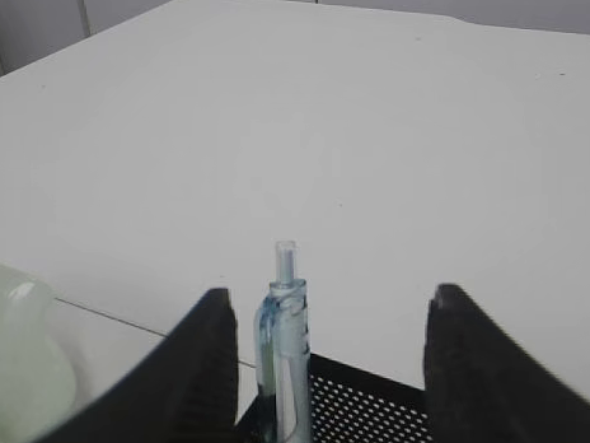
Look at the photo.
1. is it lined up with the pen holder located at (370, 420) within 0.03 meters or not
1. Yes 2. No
2
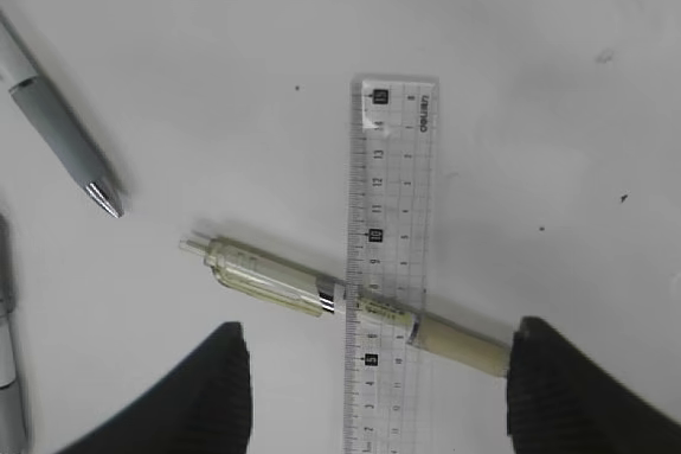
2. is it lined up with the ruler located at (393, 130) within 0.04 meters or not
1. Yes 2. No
1
